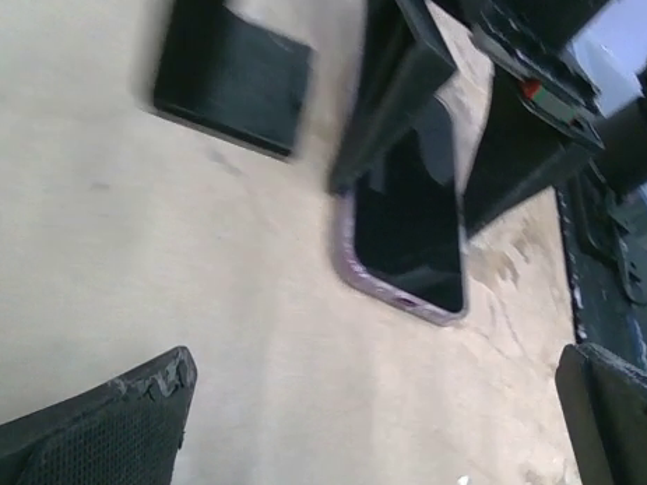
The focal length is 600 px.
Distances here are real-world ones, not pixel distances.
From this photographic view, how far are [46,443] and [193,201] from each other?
0.470 feet

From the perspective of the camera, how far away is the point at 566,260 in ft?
1.27

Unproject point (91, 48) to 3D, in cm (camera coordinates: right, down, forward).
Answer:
(-8.5, -7.3, 24.2)

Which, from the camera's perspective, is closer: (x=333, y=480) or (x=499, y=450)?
(x=333, y=480)

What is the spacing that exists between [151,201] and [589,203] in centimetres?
32.9

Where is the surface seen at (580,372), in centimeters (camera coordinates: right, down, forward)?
(5.9, 3.0, 13.1)

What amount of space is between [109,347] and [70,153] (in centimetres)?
6.9

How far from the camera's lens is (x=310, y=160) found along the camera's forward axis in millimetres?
283

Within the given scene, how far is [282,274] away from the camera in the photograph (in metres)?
0.24

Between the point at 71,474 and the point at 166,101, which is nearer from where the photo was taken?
the point at 71,474

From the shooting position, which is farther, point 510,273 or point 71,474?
point 510,273

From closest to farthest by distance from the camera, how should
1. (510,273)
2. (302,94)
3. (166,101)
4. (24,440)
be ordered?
(24,440)
(166,101)
(302,94)
(510,273)

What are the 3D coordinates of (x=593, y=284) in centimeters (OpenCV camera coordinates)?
(18.4, 2.9, 38.8)

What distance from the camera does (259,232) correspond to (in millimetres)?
243

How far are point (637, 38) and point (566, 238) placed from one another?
0.42 m

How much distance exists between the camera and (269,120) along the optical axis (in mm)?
275

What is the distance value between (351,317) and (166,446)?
0.400 feet

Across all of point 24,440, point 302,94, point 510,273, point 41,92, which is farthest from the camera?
point 510,273

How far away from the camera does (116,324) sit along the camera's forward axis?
19.3 cm

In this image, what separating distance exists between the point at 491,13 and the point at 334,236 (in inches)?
4.46

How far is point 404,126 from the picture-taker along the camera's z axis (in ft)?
0.82

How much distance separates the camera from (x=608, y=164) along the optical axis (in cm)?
43.7

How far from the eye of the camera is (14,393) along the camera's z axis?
6.63 inches
